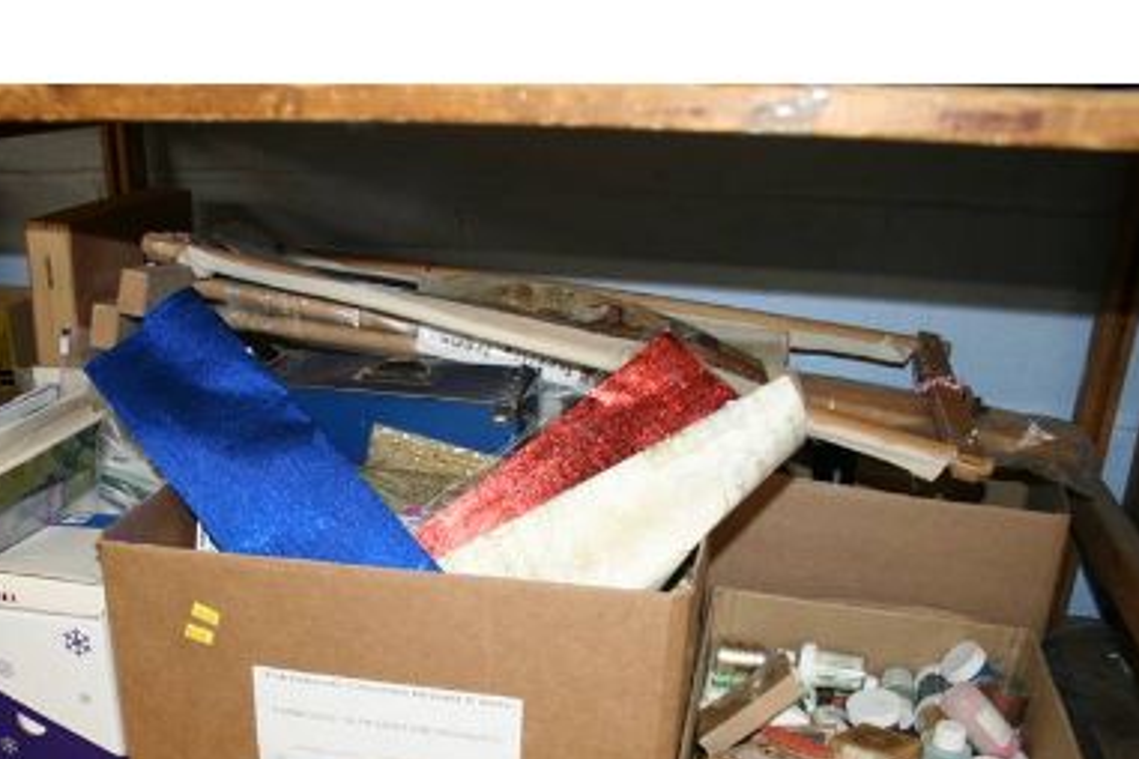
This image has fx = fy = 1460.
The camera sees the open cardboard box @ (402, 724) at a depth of 106.8cm.
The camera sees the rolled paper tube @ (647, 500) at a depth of 103.7cm.
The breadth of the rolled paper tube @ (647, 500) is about 8.3cm.
